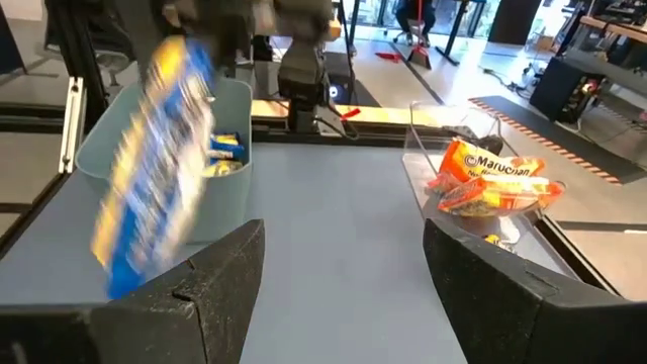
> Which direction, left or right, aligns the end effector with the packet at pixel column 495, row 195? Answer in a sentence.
To reach the packet at pixel column 495, row 195, the hand has to go right.
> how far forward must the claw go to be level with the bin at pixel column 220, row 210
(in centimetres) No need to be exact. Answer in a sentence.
The bin at pixel column 220, row 210 lies ahead of the gripper tips, along the gripper axis, by 25 centimetres.
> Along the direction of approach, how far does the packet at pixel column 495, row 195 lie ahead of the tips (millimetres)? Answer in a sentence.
Only counting the approach direction, the packet at pixel column 495, row 195 is forward of the fingertip plane by 288 millimetres.
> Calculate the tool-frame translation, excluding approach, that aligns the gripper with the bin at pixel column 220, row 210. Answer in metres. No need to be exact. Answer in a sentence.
In the gripper's frame, pointing the fingers straight at the bin at pixel column 220, row 210 calls for a shift of 0.13 metres to the left and 0.11 metres down.
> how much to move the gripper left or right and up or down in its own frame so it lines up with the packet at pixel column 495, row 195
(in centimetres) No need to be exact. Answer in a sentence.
To center the packet at pixel column 495, row 195 on the tool axis, the gripper moves 21 centimetres to the right and 11 centimetres down.
